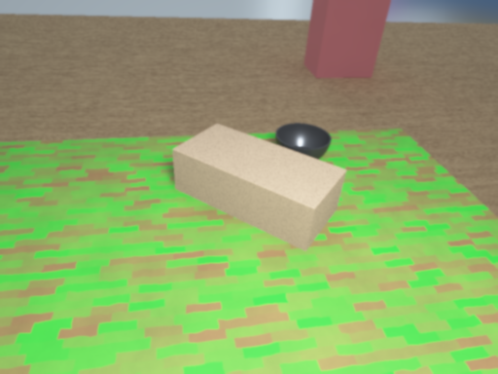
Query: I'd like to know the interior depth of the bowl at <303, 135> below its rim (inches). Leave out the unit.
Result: 1.3
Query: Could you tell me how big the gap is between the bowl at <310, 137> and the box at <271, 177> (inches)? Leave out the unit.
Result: 1.8
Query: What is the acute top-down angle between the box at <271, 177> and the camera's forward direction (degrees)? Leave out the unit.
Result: 59
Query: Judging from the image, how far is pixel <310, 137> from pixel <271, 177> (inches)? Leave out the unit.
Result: 7.7
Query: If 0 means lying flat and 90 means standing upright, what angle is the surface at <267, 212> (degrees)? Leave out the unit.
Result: 90
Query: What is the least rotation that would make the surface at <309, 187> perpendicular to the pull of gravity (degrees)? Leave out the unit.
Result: 0
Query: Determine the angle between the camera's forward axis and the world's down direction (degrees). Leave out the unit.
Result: 54
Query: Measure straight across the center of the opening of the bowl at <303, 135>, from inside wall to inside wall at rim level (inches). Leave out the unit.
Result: 3.0
